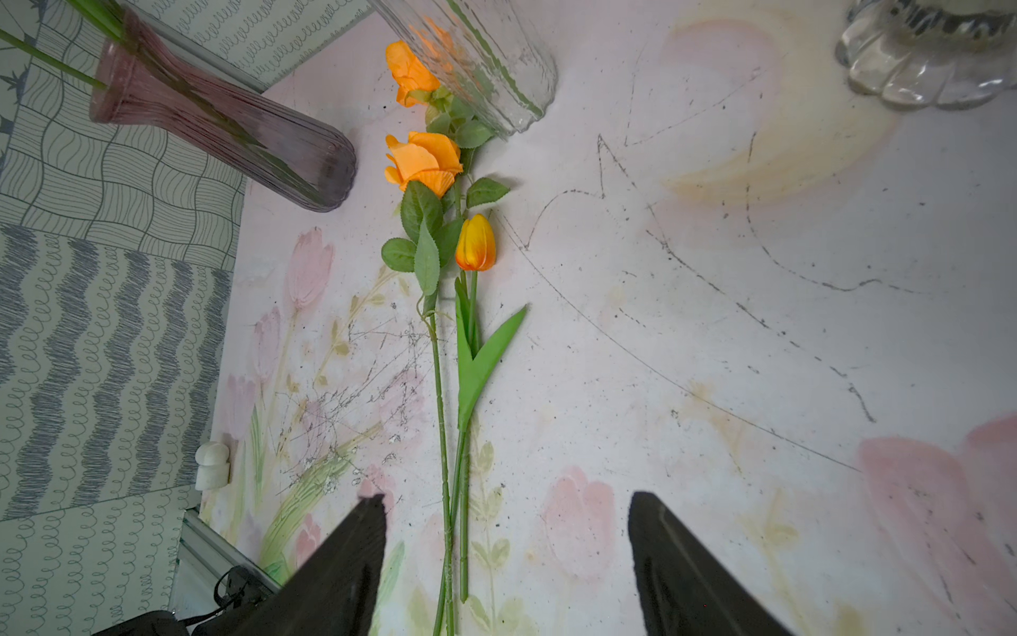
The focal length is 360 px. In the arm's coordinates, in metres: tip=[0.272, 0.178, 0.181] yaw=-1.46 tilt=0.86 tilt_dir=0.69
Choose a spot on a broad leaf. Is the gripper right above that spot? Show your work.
Broad leaf: pixel (485, 191)
Going straight down, the gripper lands at: (644, 446)
Gap right in the picture ≈ -0.112 m
Gap up in the picture ≈ 0.196 m
Picture right, in the arm's axes = (cos(yaw), sin(yaw)) = (cos(-1.46), sin(-1.46)) = (0.111, -0.994)
Picture up, in the arm's axes = (-sin(yaw), cos(yaw)) = (0.994, 0.111)
Move = gap right × picture right + gap up × picture up = -0.112 × (0.111, -0.994) + 0.196 × (0.994, 0.111) = (0.182, 0.133) m
New position = tip + move = (0.272, 0.178) + (0.182, 0.133) = (0.454, 0.311) m
Distance to move = √(0.182² + 0.133²) = 0.225 m
Lined up (within 0.02 m)? 0.225 ≥ 0.02, so no
